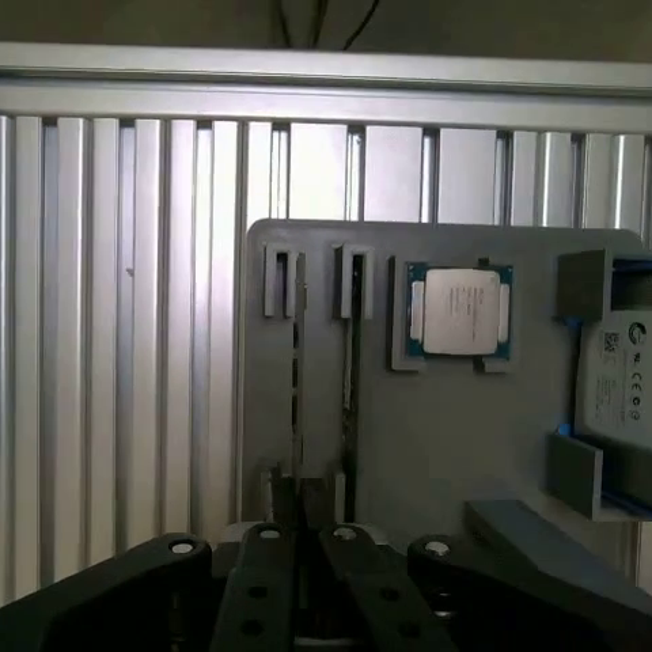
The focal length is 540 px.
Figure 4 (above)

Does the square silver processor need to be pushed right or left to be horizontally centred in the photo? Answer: left
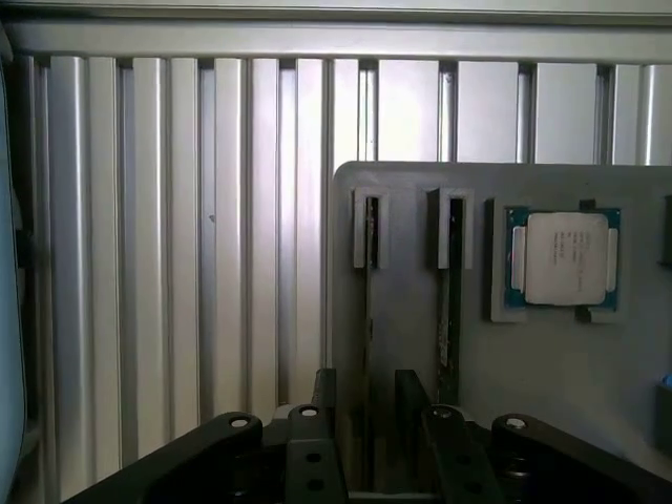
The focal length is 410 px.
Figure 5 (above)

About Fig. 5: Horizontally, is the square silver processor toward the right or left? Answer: right
